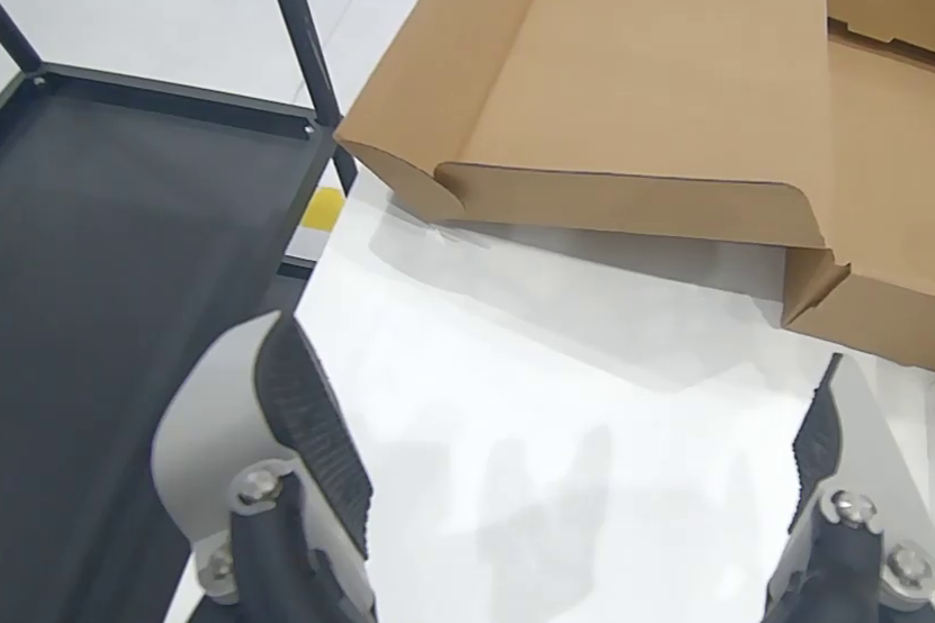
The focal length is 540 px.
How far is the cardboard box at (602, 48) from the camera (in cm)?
31.2
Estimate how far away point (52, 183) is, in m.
0.494
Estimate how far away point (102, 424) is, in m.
0.415
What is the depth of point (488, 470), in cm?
26.2
